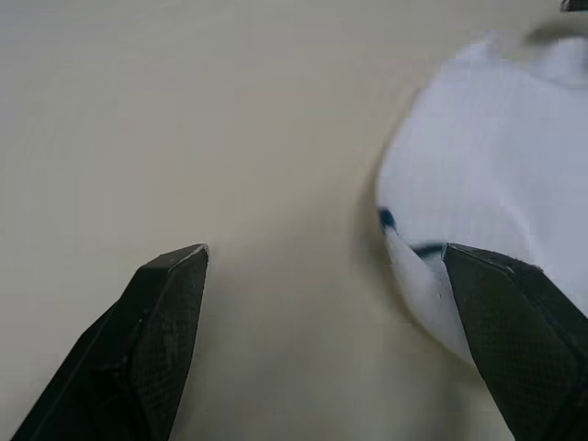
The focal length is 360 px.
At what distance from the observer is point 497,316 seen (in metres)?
0.075

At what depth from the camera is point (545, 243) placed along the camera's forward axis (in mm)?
120

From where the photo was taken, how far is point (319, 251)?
13.1 cm

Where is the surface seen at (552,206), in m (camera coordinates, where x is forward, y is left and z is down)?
(0.128, -0.091, -0.004)

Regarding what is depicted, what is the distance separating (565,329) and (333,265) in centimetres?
7.5

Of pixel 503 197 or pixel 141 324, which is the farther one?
pixel 503 197

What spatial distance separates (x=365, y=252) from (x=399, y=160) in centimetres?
3.8

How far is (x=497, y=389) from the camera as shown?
7.5 cm

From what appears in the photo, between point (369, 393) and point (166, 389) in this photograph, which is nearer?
point (166, 389)

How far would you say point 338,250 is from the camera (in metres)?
0.131

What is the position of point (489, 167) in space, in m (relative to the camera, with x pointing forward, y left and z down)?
(0.135, -0.072, -0.019)

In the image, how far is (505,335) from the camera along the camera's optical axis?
7.2 cm

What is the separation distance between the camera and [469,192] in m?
0.126

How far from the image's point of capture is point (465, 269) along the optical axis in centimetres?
8.9

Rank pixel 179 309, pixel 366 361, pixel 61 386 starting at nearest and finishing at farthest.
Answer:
1. pixel 61 386
2. pixel 179 309
3. pixel 366 361

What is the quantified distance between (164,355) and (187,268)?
2.2 centimetres

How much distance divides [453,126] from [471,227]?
5.3 cm

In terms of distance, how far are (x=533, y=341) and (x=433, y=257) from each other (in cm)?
4.3

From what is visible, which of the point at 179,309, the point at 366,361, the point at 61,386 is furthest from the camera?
the point at 366,361

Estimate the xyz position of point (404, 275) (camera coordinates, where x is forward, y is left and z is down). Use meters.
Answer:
(0.101, -0.030, 0.016)

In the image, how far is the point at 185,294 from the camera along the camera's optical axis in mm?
81

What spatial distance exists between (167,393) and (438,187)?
106 mm
